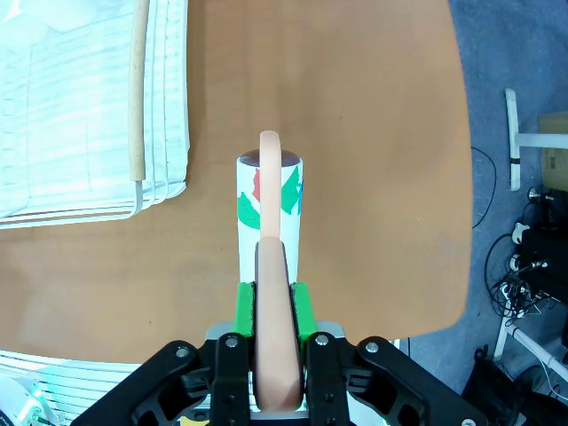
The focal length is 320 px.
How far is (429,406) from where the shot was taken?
0.254 ft

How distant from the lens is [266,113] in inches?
14.51

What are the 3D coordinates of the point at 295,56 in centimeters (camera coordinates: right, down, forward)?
(1.4, -19.6, 35.5)

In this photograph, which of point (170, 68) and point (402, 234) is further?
point (402, 234)

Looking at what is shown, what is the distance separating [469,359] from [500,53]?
1.577m

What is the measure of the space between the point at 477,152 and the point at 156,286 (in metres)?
1.377

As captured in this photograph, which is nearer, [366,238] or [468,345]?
[366,238]

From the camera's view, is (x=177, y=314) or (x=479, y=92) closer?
(x=177, y=314)

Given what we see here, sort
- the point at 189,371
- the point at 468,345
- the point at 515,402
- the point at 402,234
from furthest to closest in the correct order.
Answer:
the point at 468,345, the point at 515,402, the point at 402,234, the point at 189,371

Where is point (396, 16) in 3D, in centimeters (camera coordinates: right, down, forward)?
(14.5, -26.4, 34.5)

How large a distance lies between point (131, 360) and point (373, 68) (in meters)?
0.544

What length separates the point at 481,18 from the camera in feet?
3.679

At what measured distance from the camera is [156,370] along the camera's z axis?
3.63 inches

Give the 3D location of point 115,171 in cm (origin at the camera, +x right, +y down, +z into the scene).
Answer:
(-21.9, -6.1, 37.7)

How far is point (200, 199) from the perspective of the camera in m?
0.388

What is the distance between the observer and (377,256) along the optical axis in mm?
407

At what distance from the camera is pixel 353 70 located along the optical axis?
1.181 feet

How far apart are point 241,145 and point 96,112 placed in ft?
0.677

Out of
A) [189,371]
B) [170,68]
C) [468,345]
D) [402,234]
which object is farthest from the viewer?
[468,345]

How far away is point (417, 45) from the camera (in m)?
0.352

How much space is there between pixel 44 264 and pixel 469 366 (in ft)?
6.187

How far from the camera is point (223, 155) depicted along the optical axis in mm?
378

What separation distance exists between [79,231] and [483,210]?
1.493m
